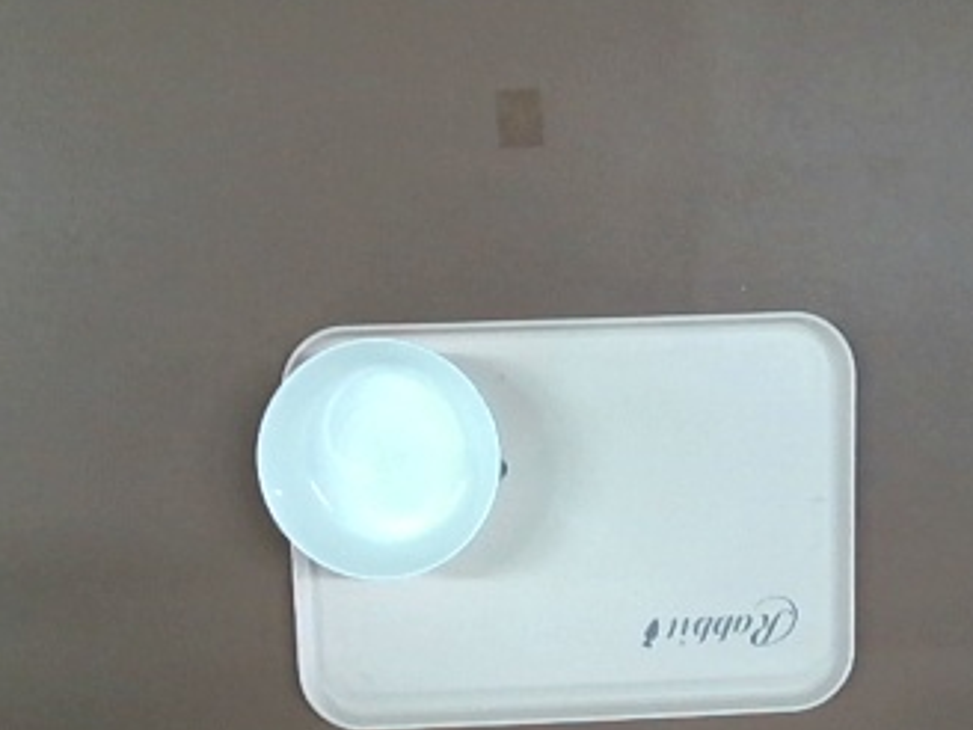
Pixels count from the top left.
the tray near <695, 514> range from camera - 630mm
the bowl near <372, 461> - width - 120mm
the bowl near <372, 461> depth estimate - 603mm
